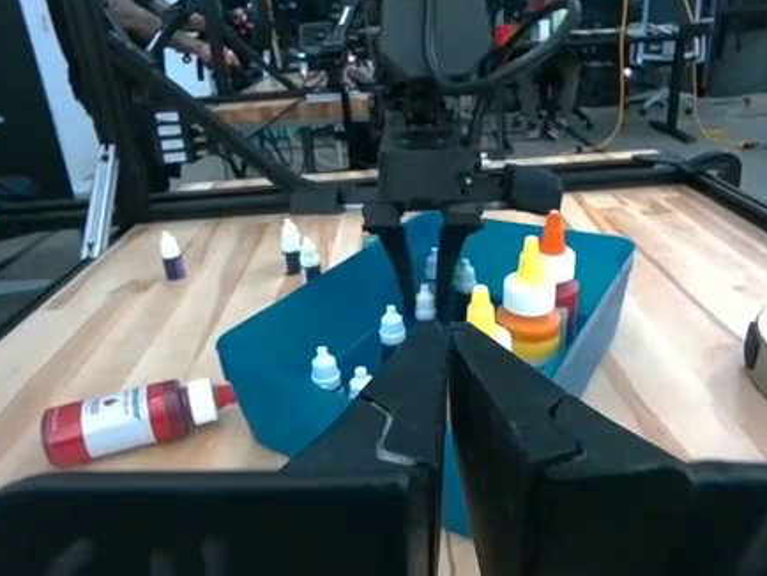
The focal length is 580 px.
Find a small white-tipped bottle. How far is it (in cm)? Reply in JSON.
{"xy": [425, 299], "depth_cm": 42.1}
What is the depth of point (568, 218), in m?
0.666
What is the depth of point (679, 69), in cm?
353.6
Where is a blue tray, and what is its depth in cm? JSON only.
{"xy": [326, 313], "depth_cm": 40.8}
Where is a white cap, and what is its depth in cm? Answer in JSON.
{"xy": [322, 366], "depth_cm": 34.6}
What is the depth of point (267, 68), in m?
1.774
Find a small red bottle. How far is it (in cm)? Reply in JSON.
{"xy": [98, 426], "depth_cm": 33.1}
